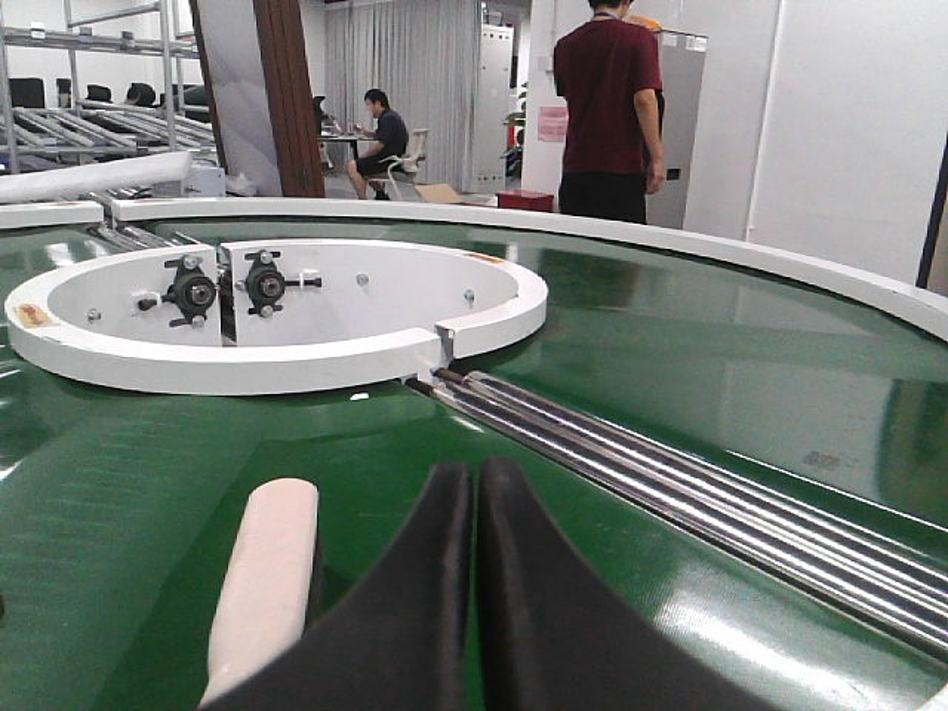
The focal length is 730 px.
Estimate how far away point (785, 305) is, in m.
1.070
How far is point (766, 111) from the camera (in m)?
3.388
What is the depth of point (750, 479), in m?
0.553
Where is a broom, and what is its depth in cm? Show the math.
Pixel: (268, 579)
Edge pixels: (223, 585), (307, 604)
Size in the image = sqrt((307 - 223)^2 + (604 - 585)^2) = 86 px
Actual size ≈ 3.9 cm
Depth = focal length * actual size / size in the image = 730 * 3.9 / 86 = 33.1 cm
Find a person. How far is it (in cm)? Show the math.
Pixel: (608, 104)
Edge pixels: (567, 113), (661, 110)
Size in the image = sqrt((661 - 567)^2 + (113 - 110)^2) = 94 px
Actual size ≈ 37.5 cm
Depth = focal length * actual size / size in the image = 730 * 37.5 / 94 = 291.2 cm
